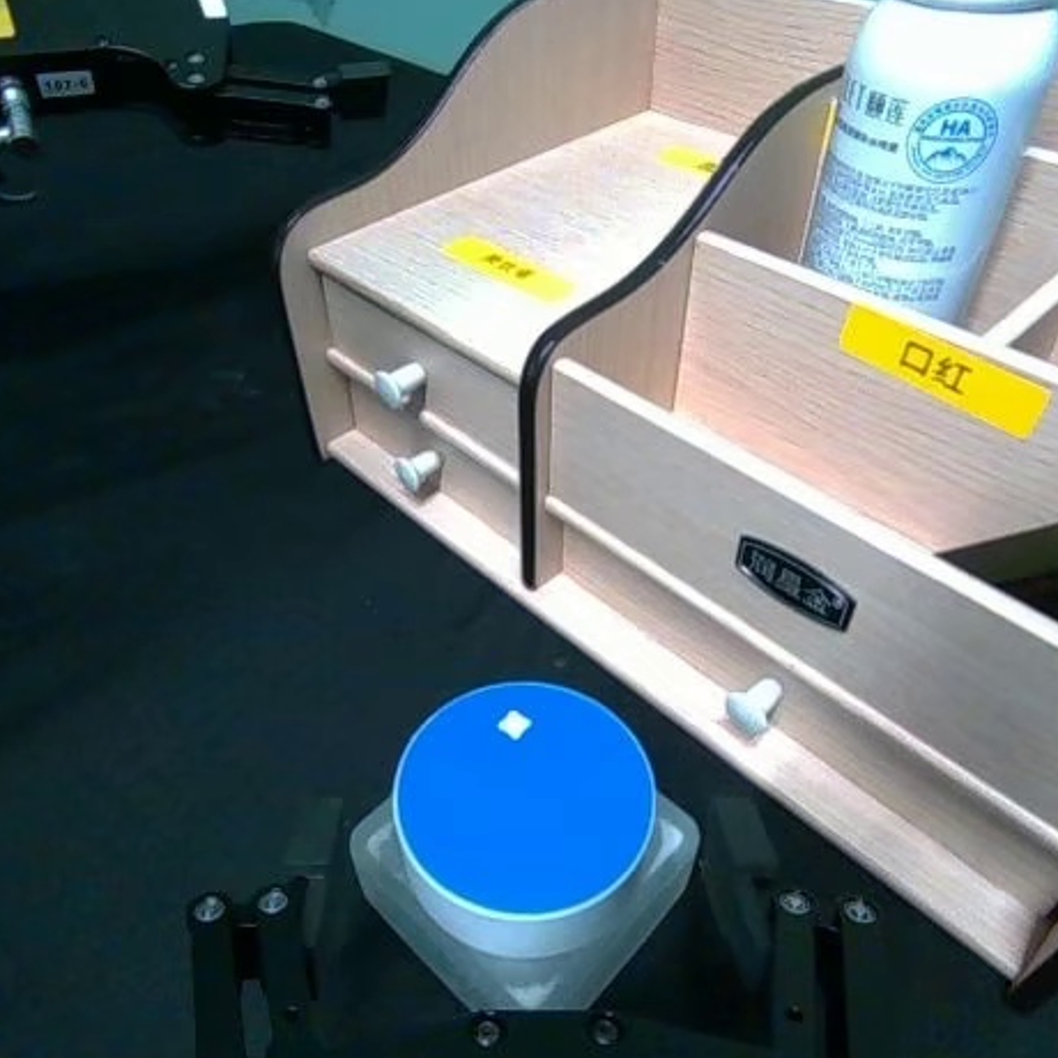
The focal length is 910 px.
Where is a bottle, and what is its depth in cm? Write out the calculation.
Position in the image: (953, 67)
Edges: (840, 96), (1020, 162)
Apparent size = √((1020 − 840)² + (162 − 96)²) = 192 px
Real size ≈ 4.3 cm
Distance = focal length × real size / apparent size = 910 × 4.3 / 192 = 20.4 cm
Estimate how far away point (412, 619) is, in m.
0.289
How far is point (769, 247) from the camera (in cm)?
27.7
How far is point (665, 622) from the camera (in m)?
0.258
